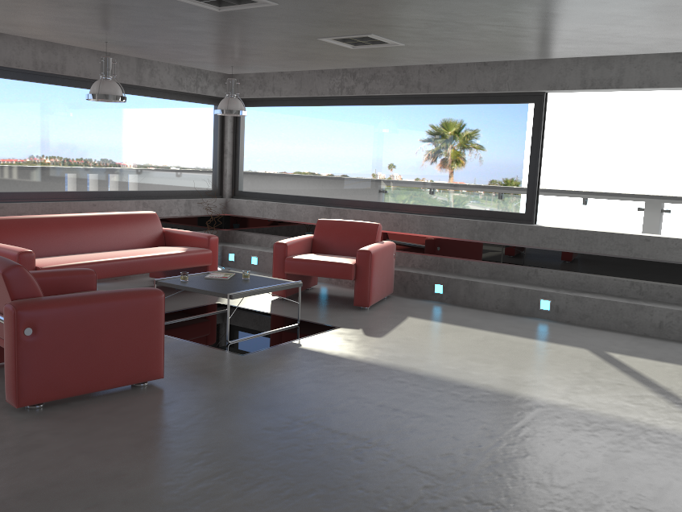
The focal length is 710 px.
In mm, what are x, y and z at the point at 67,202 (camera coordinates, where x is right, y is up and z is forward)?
(-3302, 646, 8499)

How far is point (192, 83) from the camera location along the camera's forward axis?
32.7 feet

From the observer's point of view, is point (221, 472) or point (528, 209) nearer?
point (221, 472)

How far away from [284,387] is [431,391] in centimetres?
104

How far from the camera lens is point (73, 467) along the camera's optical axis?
11.6 ft

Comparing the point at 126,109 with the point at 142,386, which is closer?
the point at 142,386

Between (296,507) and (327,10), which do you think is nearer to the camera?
(296,507)

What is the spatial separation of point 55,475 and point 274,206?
7.10 m

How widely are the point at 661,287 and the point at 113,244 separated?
5.93 meters

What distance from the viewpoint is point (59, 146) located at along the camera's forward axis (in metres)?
8.49

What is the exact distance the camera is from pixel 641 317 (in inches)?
286

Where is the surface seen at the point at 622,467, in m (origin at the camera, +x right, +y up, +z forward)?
(1.53, -1.15, 3.94)

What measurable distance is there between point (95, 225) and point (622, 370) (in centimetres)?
557

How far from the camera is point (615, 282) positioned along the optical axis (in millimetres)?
7748

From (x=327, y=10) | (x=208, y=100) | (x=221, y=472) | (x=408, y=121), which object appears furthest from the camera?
(x=208, y=100)

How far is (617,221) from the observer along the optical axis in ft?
32.9

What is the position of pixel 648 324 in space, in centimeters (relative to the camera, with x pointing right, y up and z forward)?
(306, -69, 724)

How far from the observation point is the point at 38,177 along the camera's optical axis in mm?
8303

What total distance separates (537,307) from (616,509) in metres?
4.53

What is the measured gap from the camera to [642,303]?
7309mm

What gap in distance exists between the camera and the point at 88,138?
8820 mm

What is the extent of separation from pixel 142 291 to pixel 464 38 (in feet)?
11.0

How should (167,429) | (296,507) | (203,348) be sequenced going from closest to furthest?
1. (296,507)
2. (167,429)
3. (203,348)
